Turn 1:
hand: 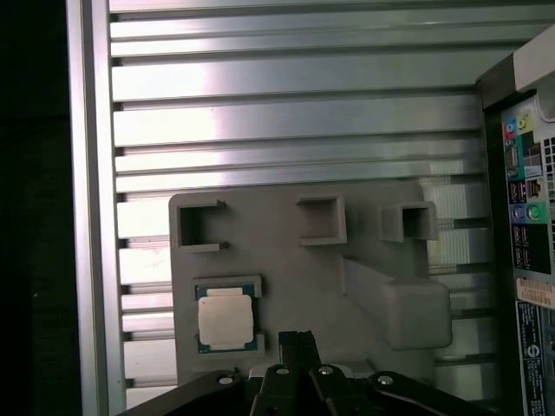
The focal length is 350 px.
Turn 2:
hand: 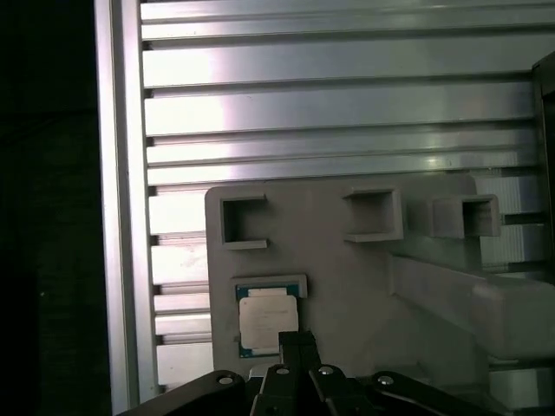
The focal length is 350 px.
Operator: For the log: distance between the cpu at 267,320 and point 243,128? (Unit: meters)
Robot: approximately 0.15 m
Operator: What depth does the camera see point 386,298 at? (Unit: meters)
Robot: approximately 0.27 m
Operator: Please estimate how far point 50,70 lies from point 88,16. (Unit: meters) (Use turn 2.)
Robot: approximately 0.21 m
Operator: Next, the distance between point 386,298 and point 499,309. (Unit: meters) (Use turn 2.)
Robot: approximately 0.14 m
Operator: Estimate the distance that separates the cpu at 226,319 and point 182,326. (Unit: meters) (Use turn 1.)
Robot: approximately 0.04 m
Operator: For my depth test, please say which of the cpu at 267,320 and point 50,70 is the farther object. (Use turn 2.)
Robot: point 50,70
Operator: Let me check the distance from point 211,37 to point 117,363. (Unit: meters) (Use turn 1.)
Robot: approximately 0.30 m
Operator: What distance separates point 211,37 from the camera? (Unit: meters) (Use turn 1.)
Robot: approximately 0.30 m
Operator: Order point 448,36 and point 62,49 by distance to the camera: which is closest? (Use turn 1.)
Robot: point 448,36
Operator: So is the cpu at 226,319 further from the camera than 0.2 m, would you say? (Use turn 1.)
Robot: yes
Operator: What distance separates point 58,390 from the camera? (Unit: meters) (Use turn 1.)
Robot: approximately 1.11 m
